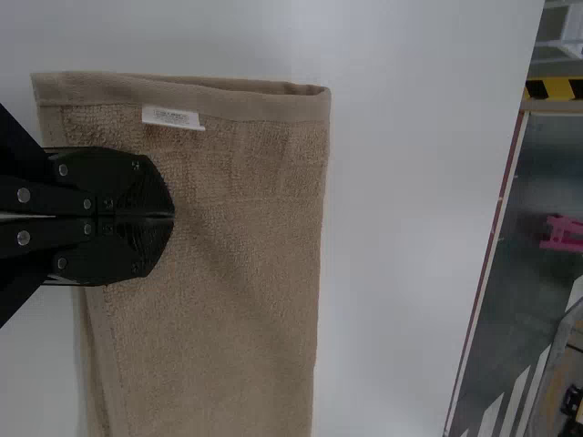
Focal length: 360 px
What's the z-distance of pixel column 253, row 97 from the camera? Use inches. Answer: 8.3 inches
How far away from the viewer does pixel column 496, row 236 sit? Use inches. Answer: 112.7 inches
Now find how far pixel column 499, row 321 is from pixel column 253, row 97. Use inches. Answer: 159.3 inches
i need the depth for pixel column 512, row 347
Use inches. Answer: 158.6 inches
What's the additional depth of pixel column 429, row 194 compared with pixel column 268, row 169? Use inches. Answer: 5.6 inches
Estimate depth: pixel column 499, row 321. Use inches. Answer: 137.6 inches
